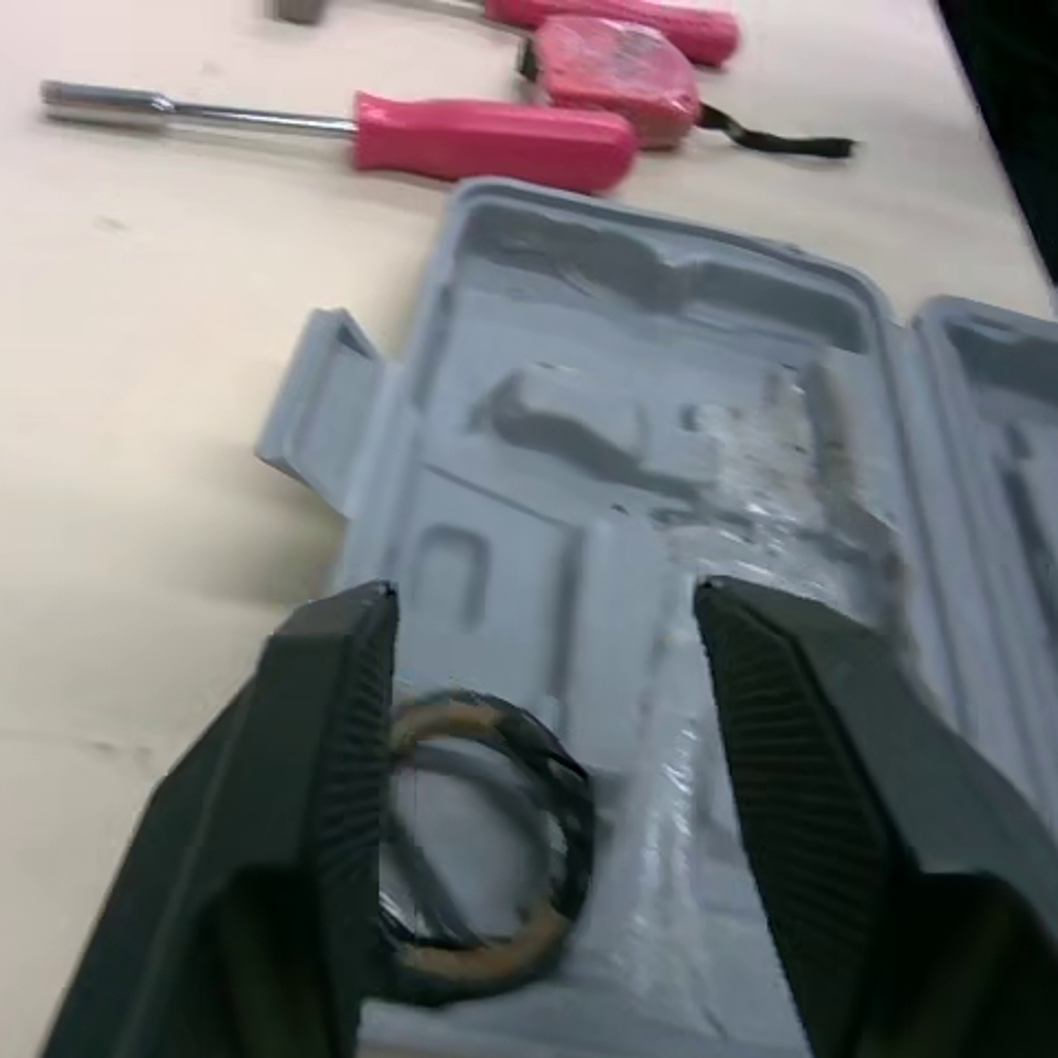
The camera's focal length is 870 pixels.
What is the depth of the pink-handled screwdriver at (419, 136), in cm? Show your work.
Real span ≈ 18.1 cm
Endpoints: (45, 105), (634, 154)
Apparent span = √((634 - 45)² + (154 - 105)²) = 591 px
Depth = focal length · real span / apparent span = 870 · 18.1 / 591 = 26.6 cm
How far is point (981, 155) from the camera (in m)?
0.34
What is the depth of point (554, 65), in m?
0.29
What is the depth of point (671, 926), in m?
0.14
